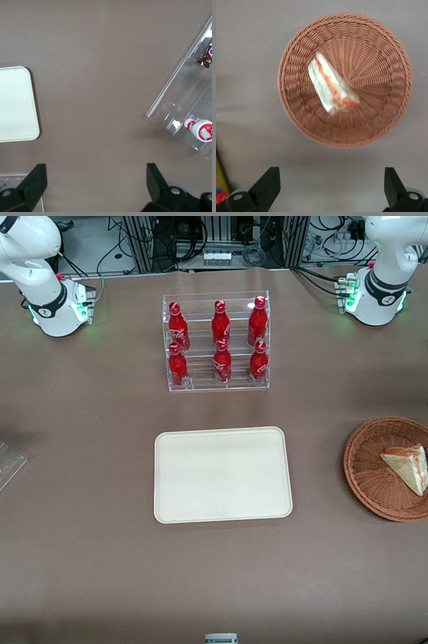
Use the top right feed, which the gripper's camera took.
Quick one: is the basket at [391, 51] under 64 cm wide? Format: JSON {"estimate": true}
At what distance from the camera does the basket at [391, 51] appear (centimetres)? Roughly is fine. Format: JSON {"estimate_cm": 38}
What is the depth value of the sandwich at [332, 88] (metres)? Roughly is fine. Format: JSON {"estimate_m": 0.34}
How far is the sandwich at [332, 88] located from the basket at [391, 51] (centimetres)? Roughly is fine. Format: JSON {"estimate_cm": 16}
